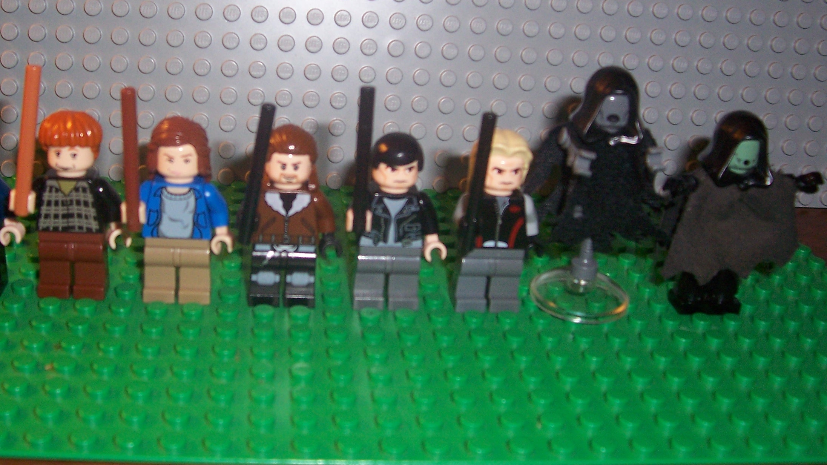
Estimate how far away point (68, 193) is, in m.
0.201
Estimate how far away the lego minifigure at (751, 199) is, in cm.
22.4
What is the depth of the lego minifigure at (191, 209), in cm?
21.2
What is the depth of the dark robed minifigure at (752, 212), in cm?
22.4
